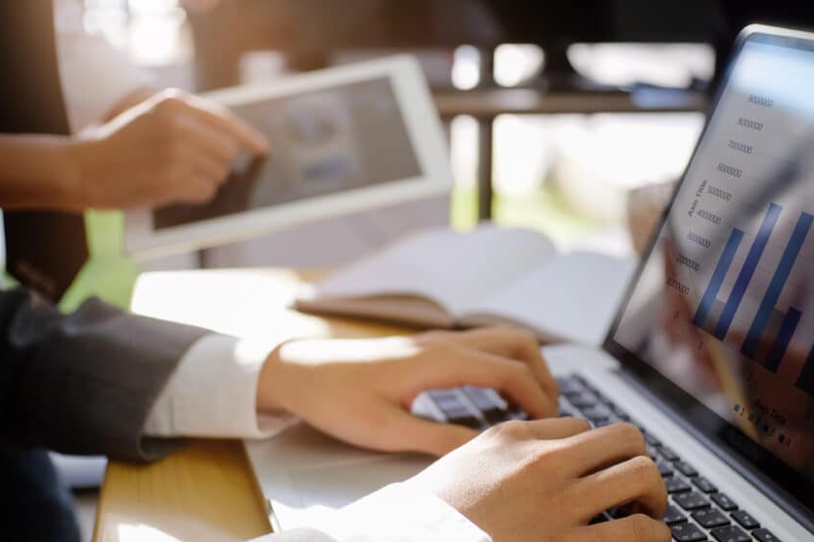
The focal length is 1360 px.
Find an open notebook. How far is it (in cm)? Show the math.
Position in the image: (480, 285)
Opposite edges: (301, 296), (624, 287)
Apparent size = √((624 − 301)² + (296 − 287)²) = 323 px
True size ≈ 27.5 cm
Depth = focal length × true size ÷ apparent size = 1360 × 27.5 ÷ 323 = 115.8 cm
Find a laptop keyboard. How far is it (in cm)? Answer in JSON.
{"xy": [694, 519], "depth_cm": 78.5}
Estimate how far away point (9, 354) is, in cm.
91.6
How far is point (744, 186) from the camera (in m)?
0.875
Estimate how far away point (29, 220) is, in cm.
139.1
